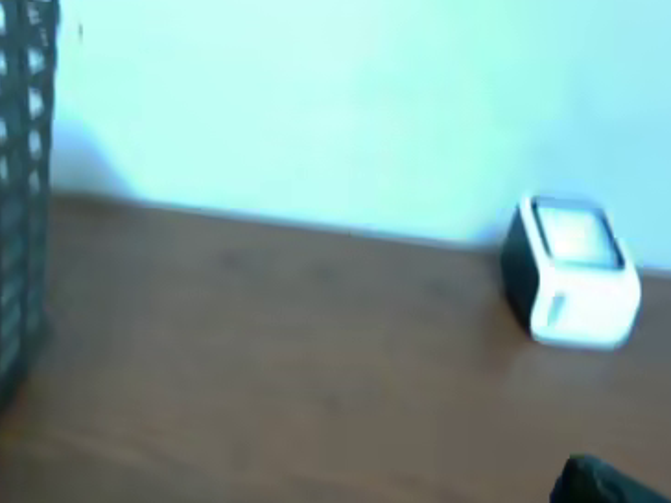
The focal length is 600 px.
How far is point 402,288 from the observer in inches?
22.50

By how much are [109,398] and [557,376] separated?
343 mm

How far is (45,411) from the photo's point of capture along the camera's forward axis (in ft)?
1.18

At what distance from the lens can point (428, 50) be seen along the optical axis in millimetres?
573

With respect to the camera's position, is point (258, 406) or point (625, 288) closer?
point (258, 406)

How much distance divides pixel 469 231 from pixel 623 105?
0.606 ft

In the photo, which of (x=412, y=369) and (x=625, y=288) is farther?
(x=625, y=288)

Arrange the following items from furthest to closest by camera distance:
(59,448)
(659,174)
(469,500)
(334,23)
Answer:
(659,174)
(334,23)
(469,500)
(59,448)

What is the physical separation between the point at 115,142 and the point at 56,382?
291 millimetres

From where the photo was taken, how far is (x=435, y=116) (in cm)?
60.3

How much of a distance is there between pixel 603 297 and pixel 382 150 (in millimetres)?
244

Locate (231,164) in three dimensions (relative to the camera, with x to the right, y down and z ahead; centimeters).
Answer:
(-10.9, -8.9, 61.3)

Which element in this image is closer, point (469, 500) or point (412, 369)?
point (469, 500)

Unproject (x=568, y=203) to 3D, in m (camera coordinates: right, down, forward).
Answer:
(0.211, -0.043, 0.578)

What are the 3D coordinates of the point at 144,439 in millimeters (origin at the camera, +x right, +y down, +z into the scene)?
(-119, 117, 357)

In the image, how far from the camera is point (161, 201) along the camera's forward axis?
627 mm

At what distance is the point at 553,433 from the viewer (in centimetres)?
43.2

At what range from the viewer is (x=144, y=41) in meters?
0.55

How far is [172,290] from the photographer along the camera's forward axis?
501 millimetres

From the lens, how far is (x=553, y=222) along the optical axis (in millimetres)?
556

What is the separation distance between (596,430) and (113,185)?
494mm

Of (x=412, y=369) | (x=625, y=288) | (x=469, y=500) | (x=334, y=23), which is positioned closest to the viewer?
(x=469, y=500)

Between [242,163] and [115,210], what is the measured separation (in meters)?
0.14
